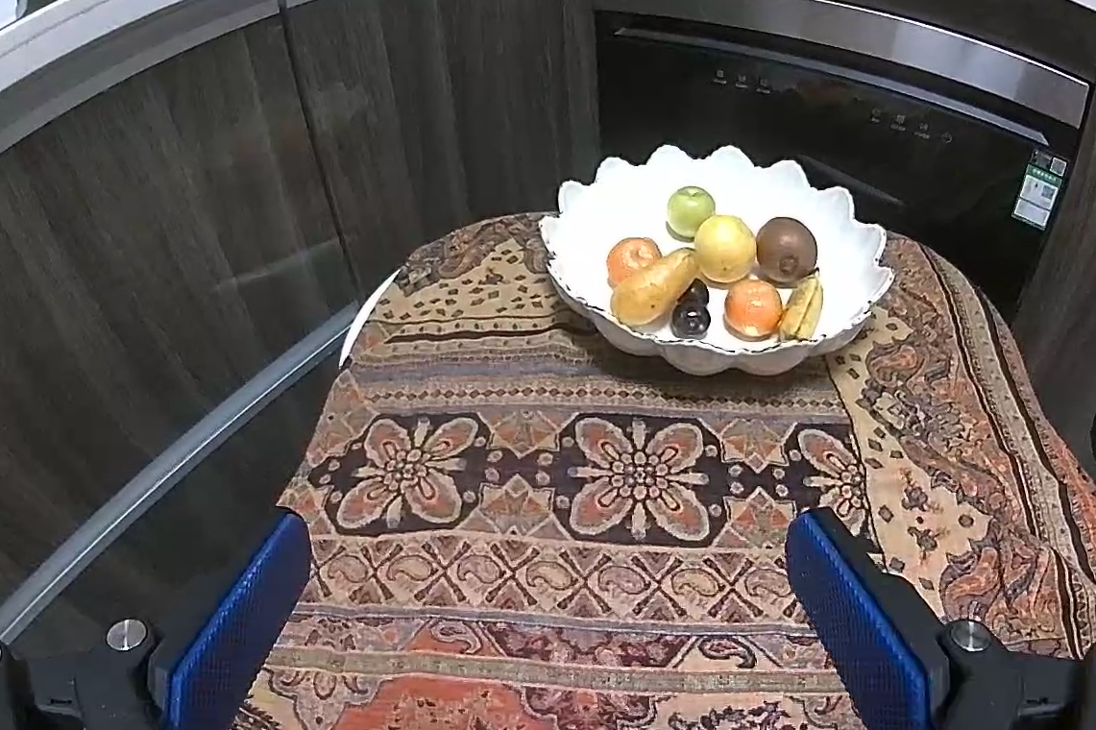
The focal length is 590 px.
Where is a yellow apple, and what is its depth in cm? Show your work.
Location: (722, 249)
Opposite edges: (724, 215), (724, 286)
Apparent span = 286 − 215 = 71 px
Actual span ≈ 5.9 cm
Depth = focal length × actual span / apparent span = 590 × 5.9 / 71 = 49.0 cm
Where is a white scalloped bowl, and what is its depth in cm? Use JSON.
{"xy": [860, 279], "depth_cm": 43.0}
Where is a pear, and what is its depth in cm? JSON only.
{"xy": [650, 290], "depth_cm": 42.3}
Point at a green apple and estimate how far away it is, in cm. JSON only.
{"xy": [692, 208], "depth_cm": 51.7}
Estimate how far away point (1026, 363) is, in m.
0.562
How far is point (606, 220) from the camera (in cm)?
52.5
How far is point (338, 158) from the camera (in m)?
0.517
